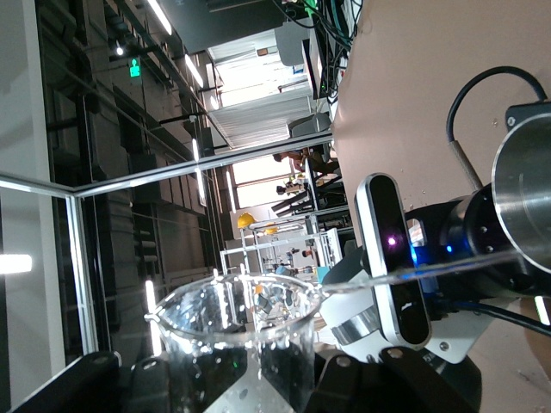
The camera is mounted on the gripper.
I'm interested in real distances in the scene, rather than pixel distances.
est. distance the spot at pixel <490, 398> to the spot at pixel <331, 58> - 881 millimetres.
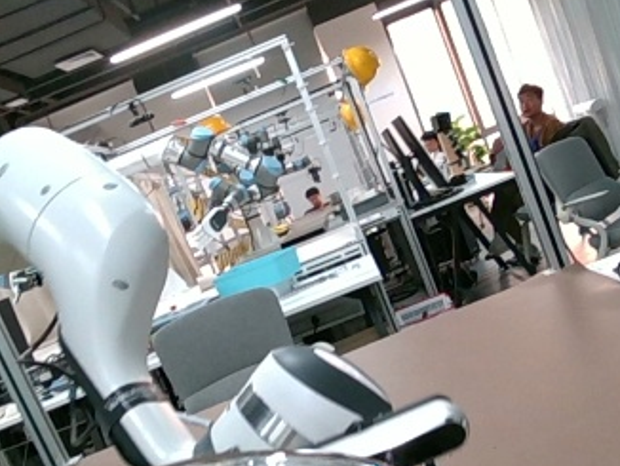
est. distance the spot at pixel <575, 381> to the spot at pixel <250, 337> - 1606 millimetres.
